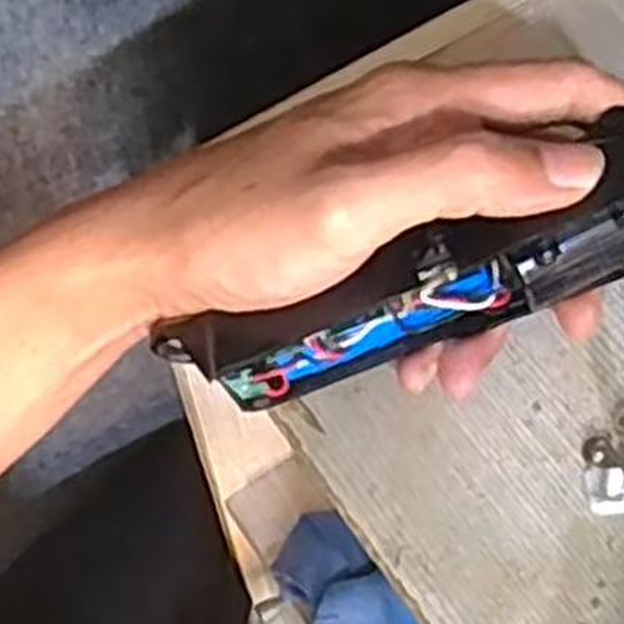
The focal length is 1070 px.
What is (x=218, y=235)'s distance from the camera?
284mm

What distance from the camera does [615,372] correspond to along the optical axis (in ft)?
1.09

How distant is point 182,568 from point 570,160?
0.46 meters

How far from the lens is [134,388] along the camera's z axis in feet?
2.33

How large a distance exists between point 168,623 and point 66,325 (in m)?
0.38

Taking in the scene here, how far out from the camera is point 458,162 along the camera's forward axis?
0.883 ft

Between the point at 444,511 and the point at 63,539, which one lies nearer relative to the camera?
the point at 444,511

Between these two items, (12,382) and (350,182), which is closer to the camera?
(350,182)

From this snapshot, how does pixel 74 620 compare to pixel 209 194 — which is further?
pixel 74 620

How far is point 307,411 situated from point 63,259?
86 mm

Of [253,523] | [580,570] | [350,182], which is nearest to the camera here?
[350,182]

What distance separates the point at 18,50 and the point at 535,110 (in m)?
0.24

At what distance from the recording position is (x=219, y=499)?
592 mm

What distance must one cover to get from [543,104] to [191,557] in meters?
0.45

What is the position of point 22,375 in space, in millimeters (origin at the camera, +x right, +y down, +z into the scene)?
(-88, 19, 327)

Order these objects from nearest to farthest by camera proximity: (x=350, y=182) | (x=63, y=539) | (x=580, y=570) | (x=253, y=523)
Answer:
(x=350, y=182) < (x=580, y=570) < (x=253, y=523) < (x=63, y=539)

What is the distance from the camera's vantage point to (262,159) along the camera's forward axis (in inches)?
11.27

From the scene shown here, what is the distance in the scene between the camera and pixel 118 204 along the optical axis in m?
0.30

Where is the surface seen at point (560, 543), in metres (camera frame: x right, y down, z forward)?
(0.072, 0.067, 0.306)

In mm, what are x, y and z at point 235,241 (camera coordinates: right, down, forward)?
(-20, -18, 282)

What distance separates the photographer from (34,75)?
455 millimetres

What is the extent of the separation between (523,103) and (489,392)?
8.9cm

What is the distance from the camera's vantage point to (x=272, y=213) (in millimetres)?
275
